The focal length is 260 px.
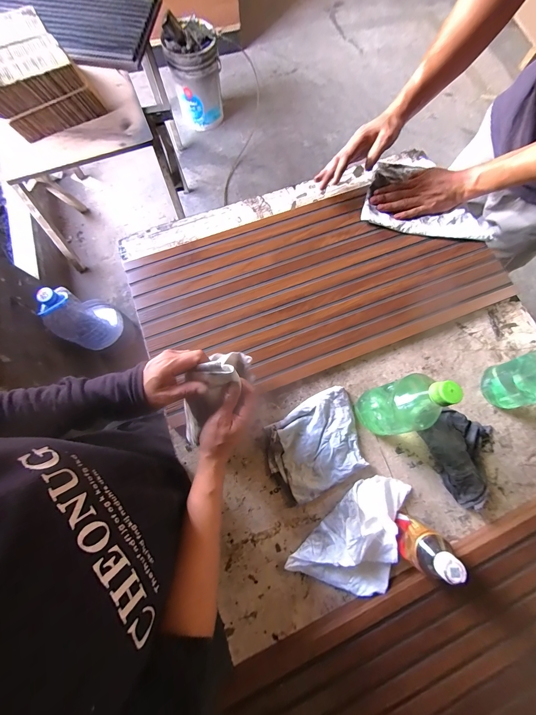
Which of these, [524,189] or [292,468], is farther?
[524,189]

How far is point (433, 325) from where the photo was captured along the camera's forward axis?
0.54 metres

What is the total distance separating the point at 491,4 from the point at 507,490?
847 mm

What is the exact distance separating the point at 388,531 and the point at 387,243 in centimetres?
56.6

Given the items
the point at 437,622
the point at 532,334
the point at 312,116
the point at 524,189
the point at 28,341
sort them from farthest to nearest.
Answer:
the point at 312,116 → the point at 28,341 → the point at 524,189 → the point at 532,334 → the point at 437,622

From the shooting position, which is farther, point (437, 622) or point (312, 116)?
point (312, 116)

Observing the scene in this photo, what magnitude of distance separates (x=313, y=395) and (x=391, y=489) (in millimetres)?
212

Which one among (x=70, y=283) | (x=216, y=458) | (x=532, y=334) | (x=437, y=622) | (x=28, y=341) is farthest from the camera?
(x=70, y=283)

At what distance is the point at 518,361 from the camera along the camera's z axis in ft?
1.52

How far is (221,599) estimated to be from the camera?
1.413 ft

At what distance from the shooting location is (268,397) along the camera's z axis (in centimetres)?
50.4

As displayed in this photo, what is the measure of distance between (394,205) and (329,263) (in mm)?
209

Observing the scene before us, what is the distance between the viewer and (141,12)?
111.7 cm

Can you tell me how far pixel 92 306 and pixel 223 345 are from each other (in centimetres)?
109.3

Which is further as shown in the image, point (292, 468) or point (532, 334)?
point (532, 334)

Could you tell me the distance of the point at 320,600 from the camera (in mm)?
432

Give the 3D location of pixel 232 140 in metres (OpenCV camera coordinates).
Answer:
(-0.248, -1.502, 1.784)

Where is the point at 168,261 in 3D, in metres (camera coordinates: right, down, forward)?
(-0.215, -0.209, 0.560)

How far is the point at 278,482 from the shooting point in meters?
0.47

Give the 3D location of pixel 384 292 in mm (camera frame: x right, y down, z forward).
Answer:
(247, -138, 550)

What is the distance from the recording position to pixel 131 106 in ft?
3.35

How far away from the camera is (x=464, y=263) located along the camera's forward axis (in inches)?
22.54

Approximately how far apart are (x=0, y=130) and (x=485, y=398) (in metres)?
1.69
